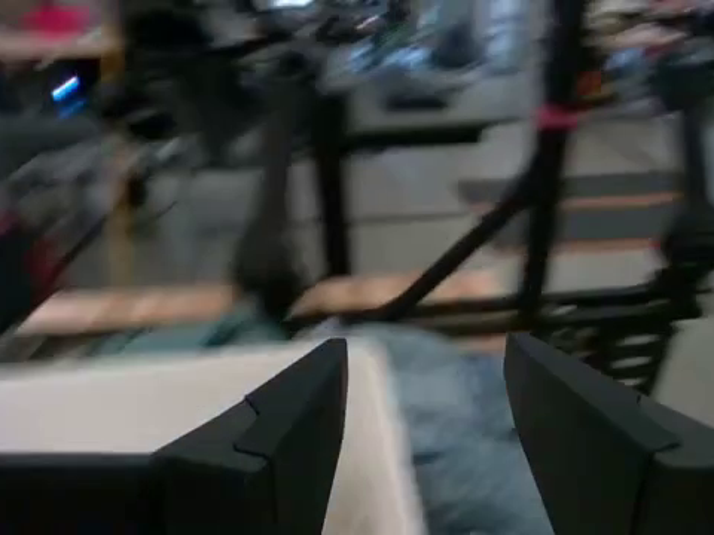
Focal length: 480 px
So how far away from us is pixel x=82, y=216 in this picture?
[A] 4.35 meters [B] 1.93 meters [C] 6.53 meters [D] 2.89 meters

[D] 2.89 meters

Need depth of pixel x=466, y=106 from the camera.
[A] 1.05 meters [B] 1.94 meters

[A] 1.05 meters

How far does pixel x=638, y=240 lie from the point of view of this shot?
[A] 4.16 meters [B] 2.28 meters

[B] 2.28 meters

Along the optical axis, what's the offset from pixel x=435, y=235 to pixel x=405, y=165?
[A] 0.98 meters [B] 0.46 meters [C] 2.11 meters

[A] 0.98 meters

